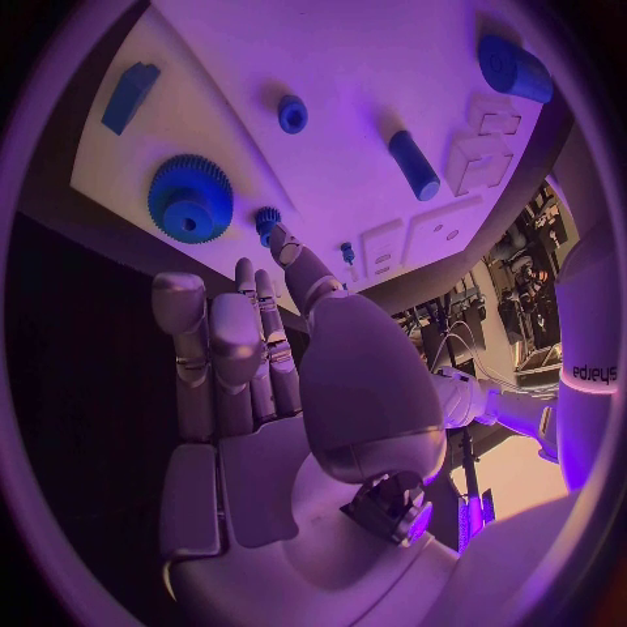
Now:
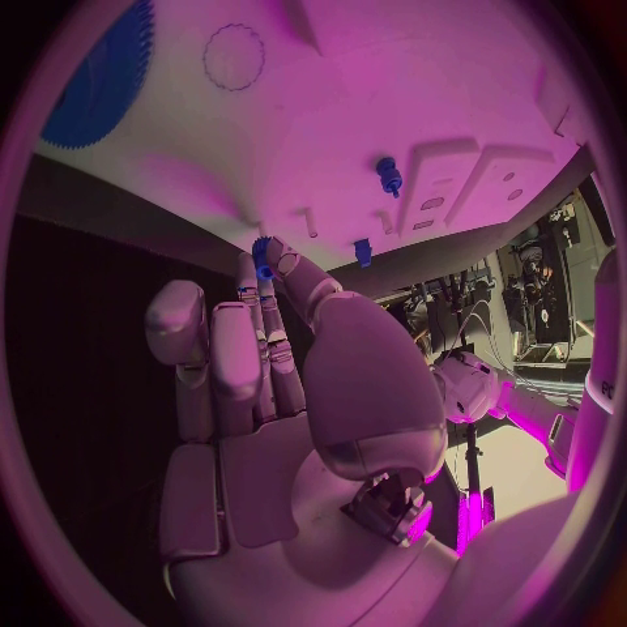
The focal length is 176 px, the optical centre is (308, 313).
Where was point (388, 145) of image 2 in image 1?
[344, 237]
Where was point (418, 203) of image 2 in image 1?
[372, 260]
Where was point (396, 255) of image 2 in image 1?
[372, 291]
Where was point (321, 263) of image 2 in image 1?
hidden
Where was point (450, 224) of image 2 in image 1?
[404, 265]
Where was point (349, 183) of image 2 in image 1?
[325, 257]
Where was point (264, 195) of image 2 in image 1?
[277, 268]
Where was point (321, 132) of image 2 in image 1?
[306, 239]
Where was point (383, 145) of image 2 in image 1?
[341, 238]
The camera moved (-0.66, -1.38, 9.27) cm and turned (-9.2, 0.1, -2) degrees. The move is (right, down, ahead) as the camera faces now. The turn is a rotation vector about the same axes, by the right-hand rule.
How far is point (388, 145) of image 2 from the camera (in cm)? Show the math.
Same point in image 1: (344, 237)
Lens distortion: too large to triangulate
Depth by eye: about 8.3 cm
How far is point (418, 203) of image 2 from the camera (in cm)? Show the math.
Same point in image 1: (372, 260)
Lens distortion: too large to triangulate
Depth by eye: about 12.7 cm
